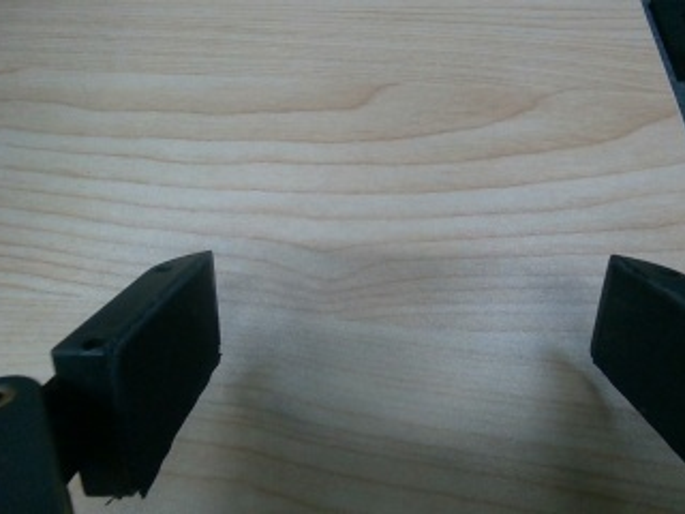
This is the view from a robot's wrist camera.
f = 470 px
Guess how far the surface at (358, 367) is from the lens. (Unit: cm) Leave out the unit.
10.6
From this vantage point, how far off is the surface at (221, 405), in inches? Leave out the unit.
4.1
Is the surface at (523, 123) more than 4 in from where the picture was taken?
Yes
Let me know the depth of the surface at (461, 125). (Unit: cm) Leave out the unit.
14.2
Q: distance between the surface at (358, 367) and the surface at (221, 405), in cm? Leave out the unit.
3.1
